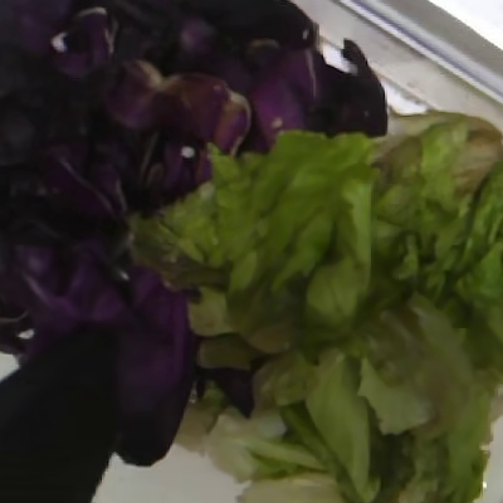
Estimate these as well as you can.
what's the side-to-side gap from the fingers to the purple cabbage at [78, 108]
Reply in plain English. Laterally, the purple cabbage at [78, 108] lies away from the gripper tips by 2.4 inches left.
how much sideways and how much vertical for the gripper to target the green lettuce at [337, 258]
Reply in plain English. The in-plane displacement between the gripper axis and the green lettuce at [337, 258] amounts to 0.2 inches right and 0.4 inches up.
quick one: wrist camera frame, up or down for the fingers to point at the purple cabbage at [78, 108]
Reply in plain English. As shown by the wrist cam, the gripper reaches the purple cabbage at [78, 108] in aim by moving up.
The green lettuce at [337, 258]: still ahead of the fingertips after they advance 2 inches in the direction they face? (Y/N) N.
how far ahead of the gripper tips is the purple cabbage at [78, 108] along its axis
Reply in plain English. The gripper's remaining advance to be level with the purple cabbage at [78, 108] is 2.2 inches.
